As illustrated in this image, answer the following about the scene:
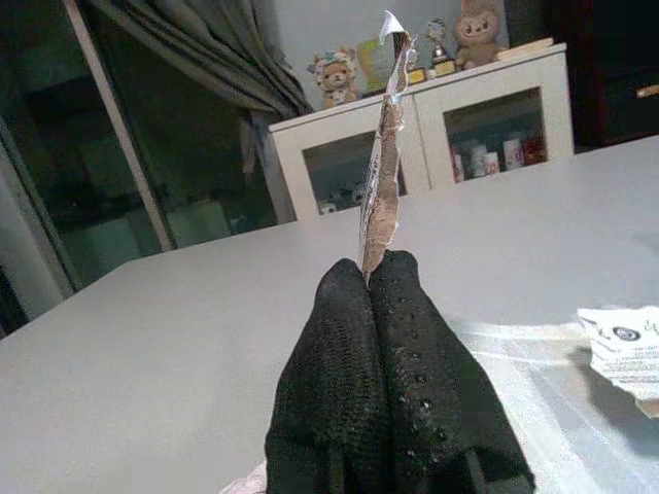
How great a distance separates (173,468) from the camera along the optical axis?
0.216m

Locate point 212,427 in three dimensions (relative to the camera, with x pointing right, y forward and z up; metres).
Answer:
(-0.069, 0.240, -0.105)

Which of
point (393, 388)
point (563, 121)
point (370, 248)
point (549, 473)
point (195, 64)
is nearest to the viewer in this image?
point (393, 388)

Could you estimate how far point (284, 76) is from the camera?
130.4 cm

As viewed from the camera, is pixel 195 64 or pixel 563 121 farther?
pixel 195 64

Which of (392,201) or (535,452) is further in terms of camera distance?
(535,452)

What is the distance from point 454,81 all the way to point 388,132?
1001 millimetres

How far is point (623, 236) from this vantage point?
0.338 meters

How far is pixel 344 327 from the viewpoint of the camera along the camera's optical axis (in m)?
0.069

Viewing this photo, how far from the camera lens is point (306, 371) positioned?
6.6cm

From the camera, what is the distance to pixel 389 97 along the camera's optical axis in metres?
0.093

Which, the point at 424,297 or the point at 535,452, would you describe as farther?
the point at 535,452

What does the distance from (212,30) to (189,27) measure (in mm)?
65

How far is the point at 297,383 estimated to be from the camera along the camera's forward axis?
6.5 centimetres

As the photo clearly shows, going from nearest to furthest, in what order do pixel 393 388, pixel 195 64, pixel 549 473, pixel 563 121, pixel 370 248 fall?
pixel 393 388 → pixel 370 248 → pixel 549 473 → pixel 563 121 → pixel 195 64

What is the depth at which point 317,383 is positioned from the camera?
63 mm

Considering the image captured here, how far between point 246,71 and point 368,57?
0.381 meters

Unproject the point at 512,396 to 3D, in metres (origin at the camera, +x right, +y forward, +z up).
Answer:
(0.086, 0.196, -0.071)

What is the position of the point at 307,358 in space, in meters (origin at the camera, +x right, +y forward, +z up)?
(-0.004, 0.068, -0.018)

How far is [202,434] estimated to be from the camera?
23.6 centimetres

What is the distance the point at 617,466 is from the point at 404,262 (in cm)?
13.3

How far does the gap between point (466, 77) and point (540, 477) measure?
3.236ft

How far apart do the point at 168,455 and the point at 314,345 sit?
206 mm
